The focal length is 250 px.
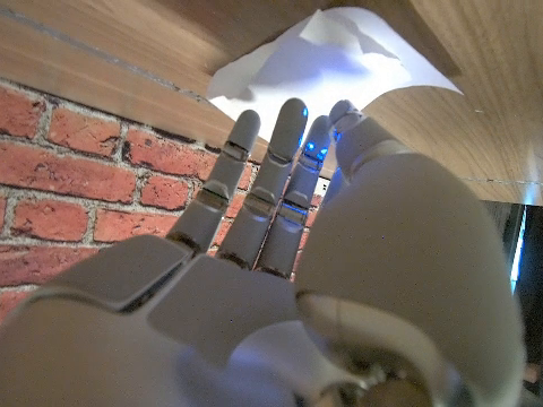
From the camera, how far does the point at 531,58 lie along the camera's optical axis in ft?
0.364

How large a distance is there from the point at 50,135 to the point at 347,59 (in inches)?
18.40

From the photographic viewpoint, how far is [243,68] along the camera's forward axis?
17.6 centimetres

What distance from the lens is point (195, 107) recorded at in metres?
0.312

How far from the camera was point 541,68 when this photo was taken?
0.379ft

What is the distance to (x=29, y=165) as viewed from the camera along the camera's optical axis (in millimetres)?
406

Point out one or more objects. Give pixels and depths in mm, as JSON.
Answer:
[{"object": "paper", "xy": [320, 57], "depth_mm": 143}]

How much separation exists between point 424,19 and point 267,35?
0.079 m

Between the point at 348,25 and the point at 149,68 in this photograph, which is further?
the point at 149,68

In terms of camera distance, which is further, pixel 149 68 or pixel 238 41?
pixel 149 68

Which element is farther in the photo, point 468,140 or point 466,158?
point 466,158

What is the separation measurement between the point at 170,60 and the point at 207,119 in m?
0.151

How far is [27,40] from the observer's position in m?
0.229

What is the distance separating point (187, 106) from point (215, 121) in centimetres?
4.8

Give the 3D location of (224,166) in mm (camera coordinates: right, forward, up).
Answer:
(-22, 123, 16)

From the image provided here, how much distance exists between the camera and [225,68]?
189mm

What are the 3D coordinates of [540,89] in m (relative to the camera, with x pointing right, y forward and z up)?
(0.151, 0.131, 0.059)

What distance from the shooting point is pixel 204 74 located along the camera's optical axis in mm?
213
